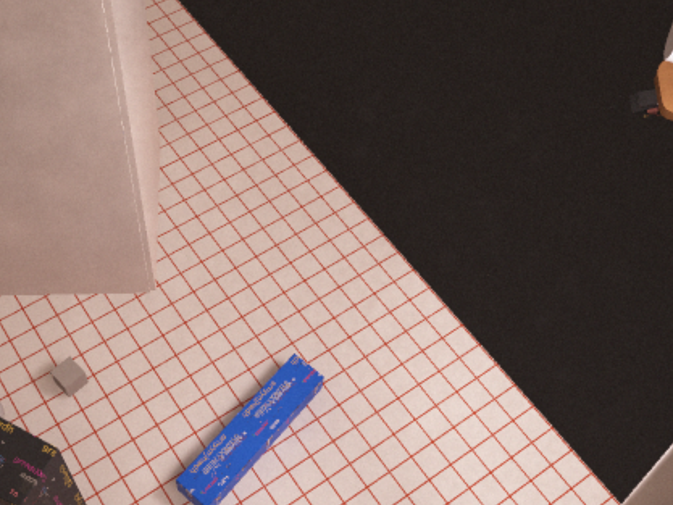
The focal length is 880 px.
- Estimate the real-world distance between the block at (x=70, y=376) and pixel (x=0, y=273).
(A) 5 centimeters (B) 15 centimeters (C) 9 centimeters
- (B) 15 centimeters
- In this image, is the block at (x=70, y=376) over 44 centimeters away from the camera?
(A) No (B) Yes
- (B) Yes
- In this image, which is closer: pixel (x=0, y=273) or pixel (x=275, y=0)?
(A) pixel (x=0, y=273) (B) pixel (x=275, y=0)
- (A) pixel (x=0, y=273)
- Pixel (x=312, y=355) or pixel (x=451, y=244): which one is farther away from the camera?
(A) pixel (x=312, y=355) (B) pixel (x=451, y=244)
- (B) pixel (x=451, y=244)
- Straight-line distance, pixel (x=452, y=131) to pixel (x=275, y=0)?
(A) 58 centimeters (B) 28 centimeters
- (A) 58 centimeters
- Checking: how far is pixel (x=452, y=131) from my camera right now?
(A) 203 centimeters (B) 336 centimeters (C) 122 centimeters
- (A) 203 centimeters
